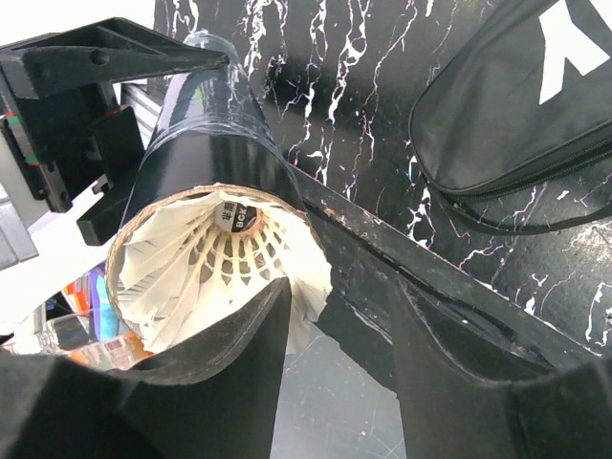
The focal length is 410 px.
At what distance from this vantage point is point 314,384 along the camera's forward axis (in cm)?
49.4

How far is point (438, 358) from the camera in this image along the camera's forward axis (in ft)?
0.25

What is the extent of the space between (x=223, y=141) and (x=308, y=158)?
0.29 meters

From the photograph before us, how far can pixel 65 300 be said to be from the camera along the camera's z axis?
3.297 ft

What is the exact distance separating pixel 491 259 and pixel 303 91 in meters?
0.25

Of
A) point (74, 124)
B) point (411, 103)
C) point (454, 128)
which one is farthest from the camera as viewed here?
point (411, 103)

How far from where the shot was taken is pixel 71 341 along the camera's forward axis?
84.3cm

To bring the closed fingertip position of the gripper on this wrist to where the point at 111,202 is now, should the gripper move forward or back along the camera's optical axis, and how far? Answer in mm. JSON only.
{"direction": "forward", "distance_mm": 133}

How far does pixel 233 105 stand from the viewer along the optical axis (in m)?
0.20

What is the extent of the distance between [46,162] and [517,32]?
30.1 centimetres

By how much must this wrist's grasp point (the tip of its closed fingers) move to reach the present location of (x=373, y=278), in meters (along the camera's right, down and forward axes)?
(0.055, 0.027, 0.258)

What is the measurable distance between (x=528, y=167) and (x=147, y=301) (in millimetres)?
247

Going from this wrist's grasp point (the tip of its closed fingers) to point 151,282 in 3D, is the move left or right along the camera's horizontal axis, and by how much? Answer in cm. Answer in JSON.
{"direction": "left", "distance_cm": 6.5}

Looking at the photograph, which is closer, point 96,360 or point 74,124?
point 74,124

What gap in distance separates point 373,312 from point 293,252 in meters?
0.28

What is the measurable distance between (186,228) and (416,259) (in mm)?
258

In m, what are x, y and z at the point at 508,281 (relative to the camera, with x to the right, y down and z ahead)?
(0.156, 0.040, 0.306)

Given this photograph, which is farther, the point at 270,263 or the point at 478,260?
the point at 478,260

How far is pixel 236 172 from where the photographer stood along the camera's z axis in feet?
0.45

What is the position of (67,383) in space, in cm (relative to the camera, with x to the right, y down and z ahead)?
(-2.0, 1.3, 3.6)

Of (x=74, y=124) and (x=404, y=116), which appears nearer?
(x=74, y=124)

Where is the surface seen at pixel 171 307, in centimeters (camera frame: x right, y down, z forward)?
(-4.7, 2.7, 15.0)

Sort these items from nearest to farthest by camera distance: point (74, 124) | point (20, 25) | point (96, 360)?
1. point (74, 124)
2. point (20, 25)
3. point (96, 360)

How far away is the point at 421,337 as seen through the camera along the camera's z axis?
88mm

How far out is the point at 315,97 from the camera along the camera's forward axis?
1.380 feet

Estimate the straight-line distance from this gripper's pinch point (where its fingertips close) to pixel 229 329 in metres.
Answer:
0.06

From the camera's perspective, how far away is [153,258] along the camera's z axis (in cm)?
14.6
